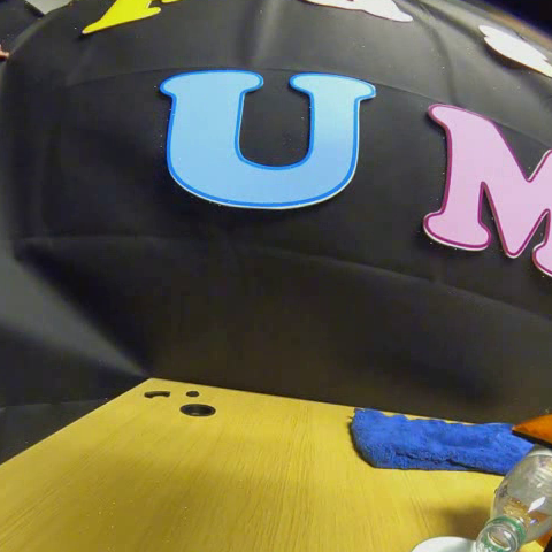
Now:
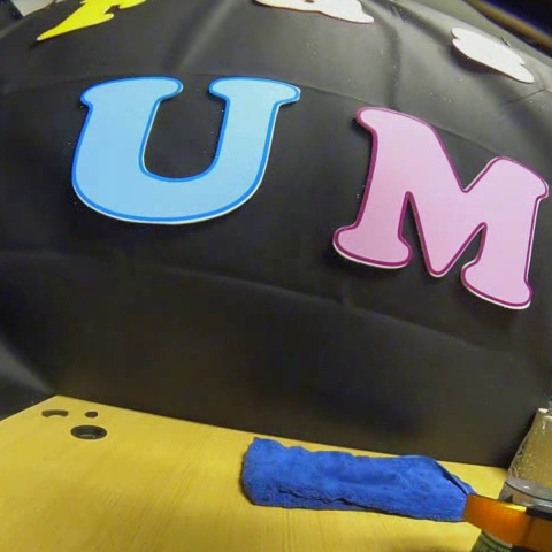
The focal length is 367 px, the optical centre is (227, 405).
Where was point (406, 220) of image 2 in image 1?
[483, 206]
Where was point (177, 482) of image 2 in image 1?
[302, 452]
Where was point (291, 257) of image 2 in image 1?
[386, 240]
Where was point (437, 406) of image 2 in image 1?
[515, 378]
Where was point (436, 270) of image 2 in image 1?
[512, 252]
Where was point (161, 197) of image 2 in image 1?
[262, 183]
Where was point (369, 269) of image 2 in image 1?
[456, 251]
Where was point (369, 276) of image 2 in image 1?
[456, 257]
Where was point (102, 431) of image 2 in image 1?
[210, 409]
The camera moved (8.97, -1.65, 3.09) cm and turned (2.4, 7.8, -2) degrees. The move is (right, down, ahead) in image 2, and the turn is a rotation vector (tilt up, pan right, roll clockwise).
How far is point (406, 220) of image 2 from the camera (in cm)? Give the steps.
In image 1: (483, 206)
Lens distortion: too large to triangulate
Depth ≈ 40.7 cm
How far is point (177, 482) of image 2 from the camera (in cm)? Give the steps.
In image 1: (302, 452)
Lens distortion: too large to triangulate
Depth ≈ 43.3 cm
